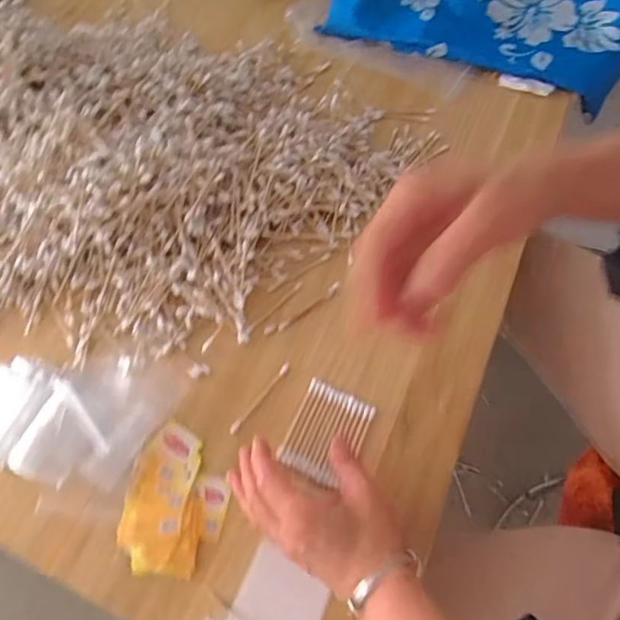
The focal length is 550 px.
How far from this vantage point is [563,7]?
1.727ft

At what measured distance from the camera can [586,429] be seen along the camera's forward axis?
51.0 centimetres

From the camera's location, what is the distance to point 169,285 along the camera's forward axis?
0.534 meters

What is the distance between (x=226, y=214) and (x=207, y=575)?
296mm

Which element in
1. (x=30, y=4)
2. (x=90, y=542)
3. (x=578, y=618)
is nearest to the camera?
(x=578, y=618)

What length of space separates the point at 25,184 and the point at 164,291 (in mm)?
173

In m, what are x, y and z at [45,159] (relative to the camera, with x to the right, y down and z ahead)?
(-0.246, -0.146, 0.537)

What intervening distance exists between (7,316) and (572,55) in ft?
2.055

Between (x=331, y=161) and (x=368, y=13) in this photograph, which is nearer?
(x=331, y=161)

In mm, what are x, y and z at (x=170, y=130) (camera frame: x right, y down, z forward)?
(-137, -182, 550)

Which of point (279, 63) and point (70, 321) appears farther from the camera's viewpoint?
point (279, 63)

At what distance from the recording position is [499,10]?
0.554 meters

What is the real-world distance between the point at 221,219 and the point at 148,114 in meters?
0.148

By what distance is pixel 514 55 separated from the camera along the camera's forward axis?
1.799 ft

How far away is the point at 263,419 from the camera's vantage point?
494mm

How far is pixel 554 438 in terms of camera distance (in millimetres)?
948

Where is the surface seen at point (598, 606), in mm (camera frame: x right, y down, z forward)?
(214, 213, 425)

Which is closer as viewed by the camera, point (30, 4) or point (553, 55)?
point (553, 55)

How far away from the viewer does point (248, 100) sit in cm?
58.8

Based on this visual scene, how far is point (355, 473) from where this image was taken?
16.58 inches

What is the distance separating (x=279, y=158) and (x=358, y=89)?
141 mm

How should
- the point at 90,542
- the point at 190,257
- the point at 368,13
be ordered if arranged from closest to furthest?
the point at 90,542
the point at 190,257
the point at 368,13

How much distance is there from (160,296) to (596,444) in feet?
1.375
